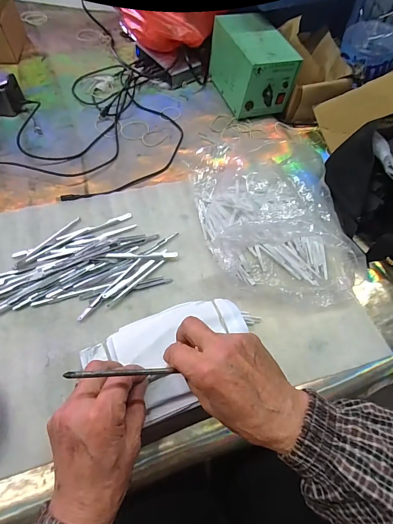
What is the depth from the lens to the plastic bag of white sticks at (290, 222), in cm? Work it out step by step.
Edge pixels: (209, 249), (360, 250)
Actual size across the view ≈ 19.1 cm
Size in pixels = √((360 − 209)² + (250 − 249)²) = 151 px
Focal length ≈ 330 px
Depth = focal length × actual size ÷ size in pixels = 330 × 19.1 ÷ 151 = 41.7 cm
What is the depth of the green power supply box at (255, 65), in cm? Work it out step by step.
Edge pixels: (252, 13), (252, 118)
Actual size across the view ≈ 18.5 cm
Size in pixels = 118 − 13 = 105 px
Depth = focal length × actual size ÷ size in pixels = 330 × 18.5 ÷ 105 = 58.1 cm
